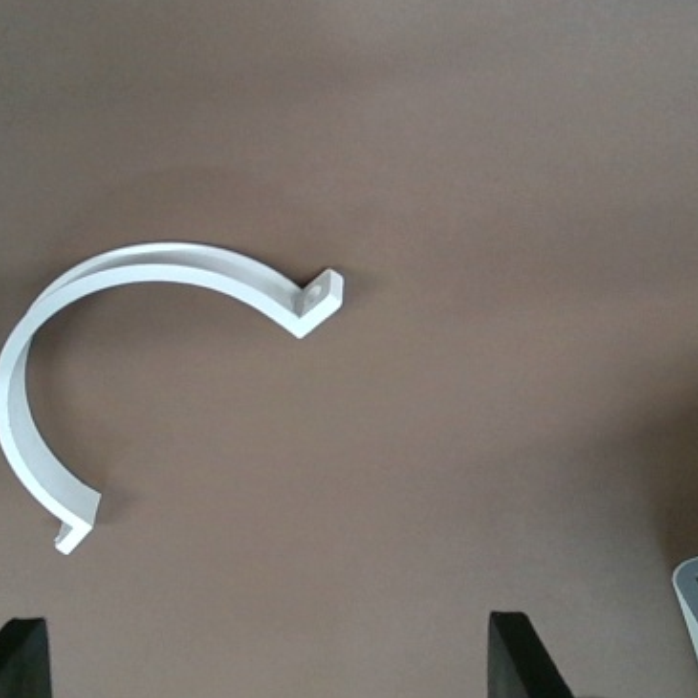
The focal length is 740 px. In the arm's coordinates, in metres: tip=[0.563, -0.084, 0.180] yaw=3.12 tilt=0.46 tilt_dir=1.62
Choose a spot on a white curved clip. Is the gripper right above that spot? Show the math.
White curved clip: at (234, 274)
Going straight down, the gripper lands at: (276, 291)
Error right in the picture ≈ -0.017 m
Error up in the picture ≈ 0.007 m
Picture right, in the arm's axes = (cos(yaw), sin(yaw)) = (cos(3.12), sin(3.12)) = (-1.000, 0.022)
Picture up, in the arm's axes = (-sin(yaw), cos(yaw)) = (-0.022, -1.000)
Move = error right × picture right + error up × picture up = -0.017 × (-1.000, 0.022) + 0.007 × (-0.022, -1.000) = (0.017, -0.007) m
New position = tip + move = (0.563, -0.084) + (0.017, -0.007) = (0.580, -0.091) m
Length of the move = √(0.017² + (-0.007)²) = 0.018 m
Lined up (within 0.02 m)? 0.018 < 0.02, so yes
